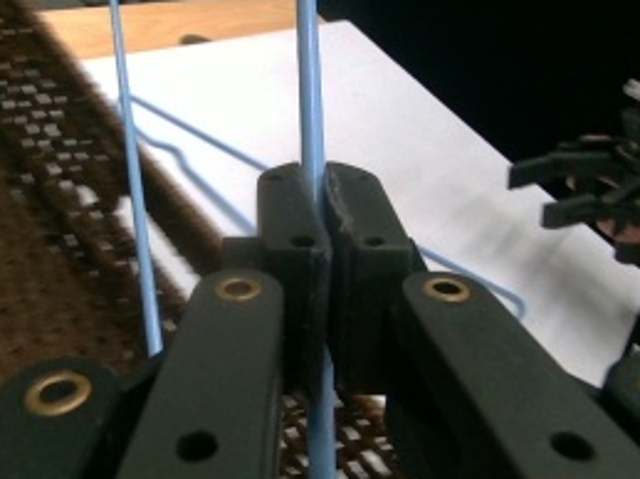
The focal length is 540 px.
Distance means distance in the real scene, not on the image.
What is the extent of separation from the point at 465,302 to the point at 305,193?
43mm

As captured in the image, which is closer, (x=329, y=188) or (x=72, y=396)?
(x=72, y=396)

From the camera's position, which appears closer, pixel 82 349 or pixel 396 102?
pixel 82 349

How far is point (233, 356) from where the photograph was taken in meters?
0.063

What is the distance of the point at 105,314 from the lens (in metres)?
0.300

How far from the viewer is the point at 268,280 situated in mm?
80

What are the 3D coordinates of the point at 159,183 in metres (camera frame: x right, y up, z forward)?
(-0.074, 0.026, 0.242)

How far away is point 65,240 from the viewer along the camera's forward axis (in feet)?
1.027

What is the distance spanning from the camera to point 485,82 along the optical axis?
1.167 metres

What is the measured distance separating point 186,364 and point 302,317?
0.031 metres

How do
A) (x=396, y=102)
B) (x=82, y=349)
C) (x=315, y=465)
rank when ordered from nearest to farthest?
(x=315, y=465)
(x=82, y=349)
(x=396, y=102)

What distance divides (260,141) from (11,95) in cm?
22.2

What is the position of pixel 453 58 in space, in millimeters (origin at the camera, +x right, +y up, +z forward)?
(285, 392, 1196)

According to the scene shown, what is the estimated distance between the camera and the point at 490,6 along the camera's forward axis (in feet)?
3.694

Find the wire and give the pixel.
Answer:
(310, 60)

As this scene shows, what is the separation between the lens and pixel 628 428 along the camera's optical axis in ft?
0.201

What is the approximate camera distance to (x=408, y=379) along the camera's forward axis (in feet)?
0.265

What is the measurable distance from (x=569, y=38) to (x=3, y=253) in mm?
1069
